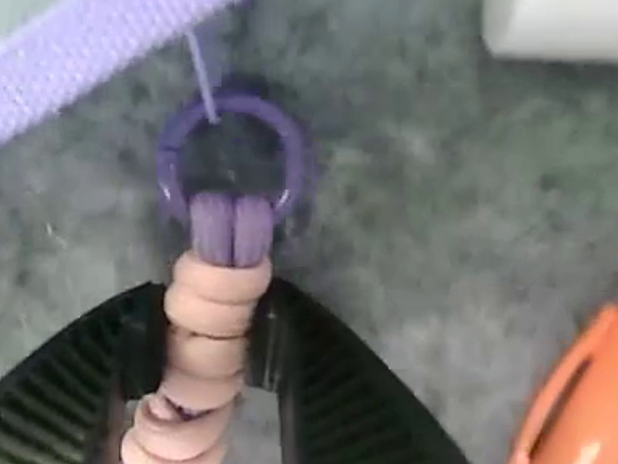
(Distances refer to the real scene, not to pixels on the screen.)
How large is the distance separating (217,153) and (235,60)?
1.5cm

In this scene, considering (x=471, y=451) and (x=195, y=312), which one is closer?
(x=195, y=312)

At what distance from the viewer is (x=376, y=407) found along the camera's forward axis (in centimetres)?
9.9

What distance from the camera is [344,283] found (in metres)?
0.12

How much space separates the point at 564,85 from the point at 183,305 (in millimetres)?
68

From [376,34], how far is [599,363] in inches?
2.44

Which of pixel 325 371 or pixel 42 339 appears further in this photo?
pixel 42 339

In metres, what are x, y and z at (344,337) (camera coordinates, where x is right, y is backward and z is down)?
(0.005, -0.111, 0.016)

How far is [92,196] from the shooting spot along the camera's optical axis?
0.395 ft

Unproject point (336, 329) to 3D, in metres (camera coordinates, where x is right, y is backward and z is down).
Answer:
(0.004, -0.113, 0.015)

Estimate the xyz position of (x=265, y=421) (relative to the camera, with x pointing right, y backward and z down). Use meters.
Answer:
(-0.008, -0.133, 0.034)

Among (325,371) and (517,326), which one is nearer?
(325,371)

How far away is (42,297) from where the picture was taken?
0.13m

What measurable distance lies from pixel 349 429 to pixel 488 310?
0.04 metres

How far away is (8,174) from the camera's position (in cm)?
11.9

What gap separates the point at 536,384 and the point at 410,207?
3.8cm

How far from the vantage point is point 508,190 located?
11.9cm

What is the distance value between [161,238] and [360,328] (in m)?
0.04

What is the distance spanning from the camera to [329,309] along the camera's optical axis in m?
0.13

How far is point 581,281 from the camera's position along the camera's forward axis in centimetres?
12.3

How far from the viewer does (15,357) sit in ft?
0.43
